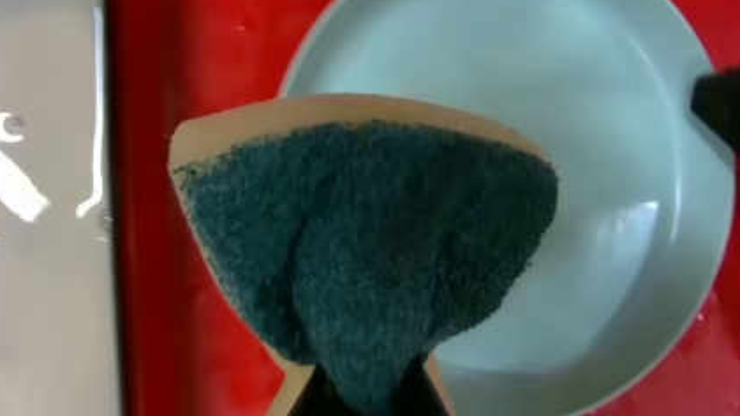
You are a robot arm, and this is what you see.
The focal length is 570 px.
1. open gripper how much for the dark green scouring sponge at (369, 221)? Tell me briefly.
40 millimeters or so.
